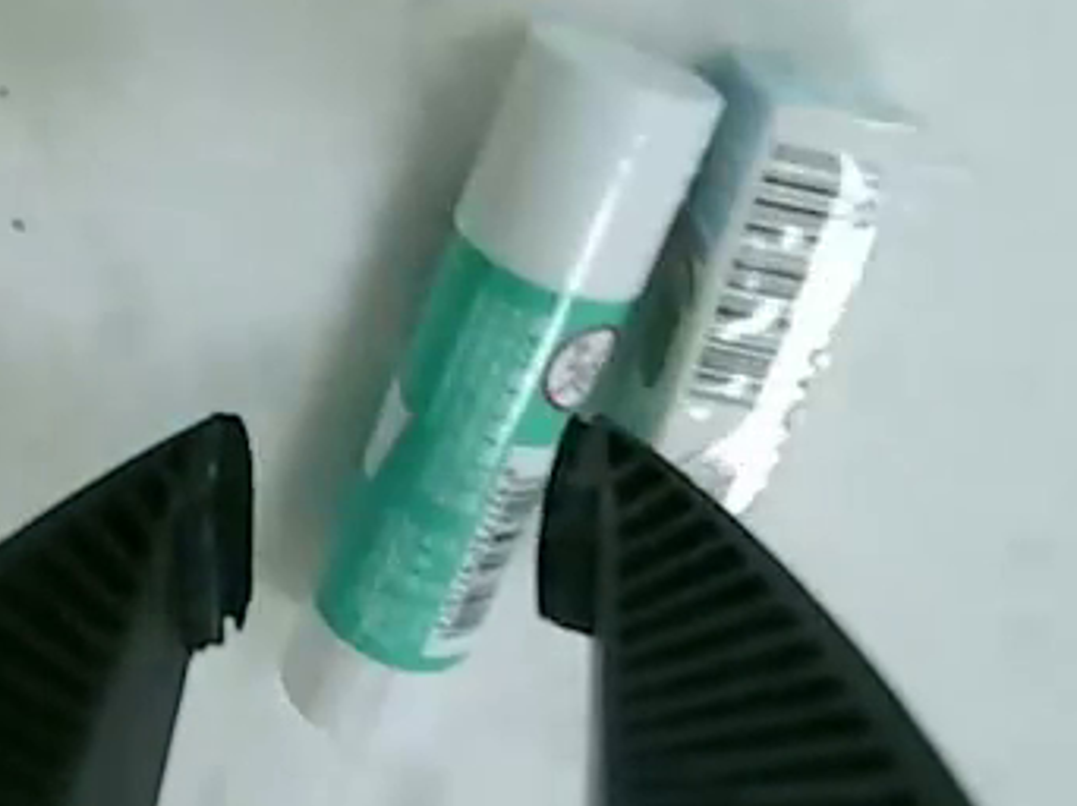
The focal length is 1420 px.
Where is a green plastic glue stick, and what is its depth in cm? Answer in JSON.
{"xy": [603, 127], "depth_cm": 14.1}
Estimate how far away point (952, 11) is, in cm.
15.4
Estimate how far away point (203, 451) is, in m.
0.13
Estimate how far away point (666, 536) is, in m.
0.12
